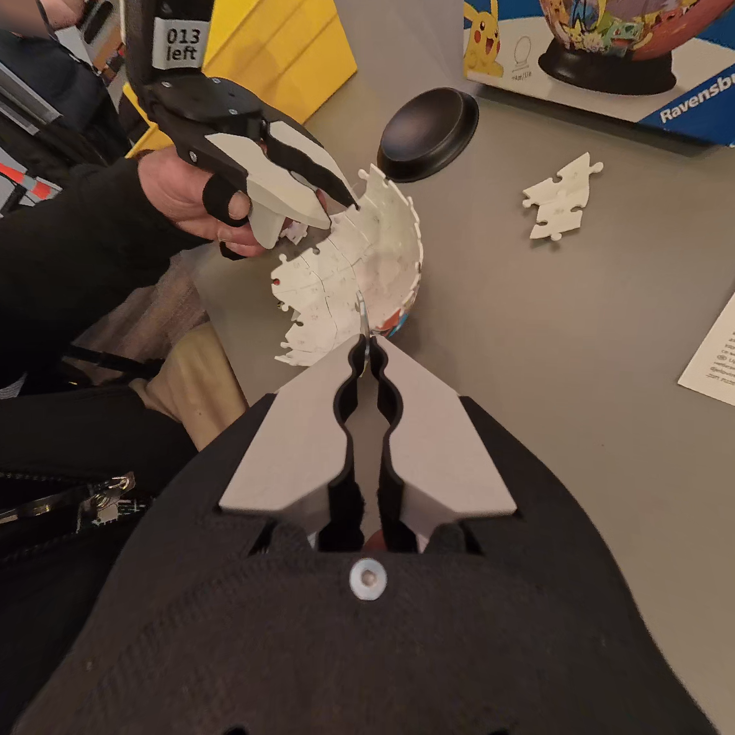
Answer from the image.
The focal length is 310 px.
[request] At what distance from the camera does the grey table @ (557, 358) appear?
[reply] 0.175 meters
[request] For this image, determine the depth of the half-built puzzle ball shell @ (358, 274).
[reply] 0.228 meters
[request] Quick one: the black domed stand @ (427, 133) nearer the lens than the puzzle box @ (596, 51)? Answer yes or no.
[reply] no
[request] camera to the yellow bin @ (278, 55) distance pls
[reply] 0.311 meters
